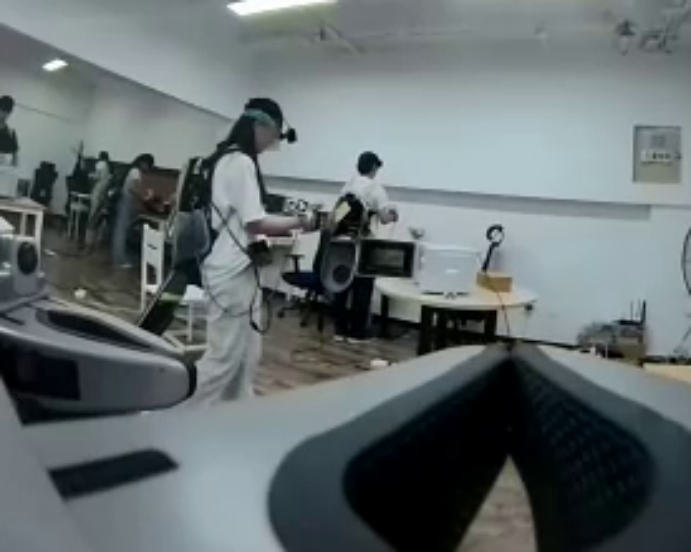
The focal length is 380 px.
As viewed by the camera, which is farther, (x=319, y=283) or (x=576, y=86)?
(x=319, y=283)

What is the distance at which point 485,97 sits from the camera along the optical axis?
10.461 feet

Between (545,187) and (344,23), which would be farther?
(344,23)

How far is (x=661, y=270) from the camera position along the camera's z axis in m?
2.502

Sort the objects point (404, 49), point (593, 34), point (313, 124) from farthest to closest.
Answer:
1. point (313, 124)
2. point (404, 49)
3. point (593, 34)

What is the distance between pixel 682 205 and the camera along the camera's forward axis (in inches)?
90.78

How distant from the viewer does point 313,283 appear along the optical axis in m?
3.859

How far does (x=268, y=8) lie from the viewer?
2.956 meters

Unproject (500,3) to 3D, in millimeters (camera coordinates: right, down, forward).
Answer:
(1171, -2320, 2522)

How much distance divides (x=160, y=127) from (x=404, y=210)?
3124 mm

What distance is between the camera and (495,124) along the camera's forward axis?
10.402 feet

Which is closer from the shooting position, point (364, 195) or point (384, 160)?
point (364, 195)

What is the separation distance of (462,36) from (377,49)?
108.0cm

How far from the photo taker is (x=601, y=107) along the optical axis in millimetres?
2578

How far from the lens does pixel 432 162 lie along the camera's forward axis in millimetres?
3586

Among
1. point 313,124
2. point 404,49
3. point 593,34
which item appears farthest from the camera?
point 313,124

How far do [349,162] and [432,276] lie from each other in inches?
98.69

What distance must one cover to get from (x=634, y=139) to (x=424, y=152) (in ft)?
6.711

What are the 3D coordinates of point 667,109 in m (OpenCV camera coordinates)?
(2.687, -1.336, 2.232)

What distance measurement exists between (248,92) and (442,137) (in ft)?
9.477

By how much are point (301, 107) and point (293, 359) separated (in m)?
2.957

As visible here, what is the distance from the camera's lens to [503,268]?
3341 mm

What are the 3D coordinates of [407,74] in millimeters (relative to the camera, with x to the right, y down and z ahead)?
(531, -2083, 3637)
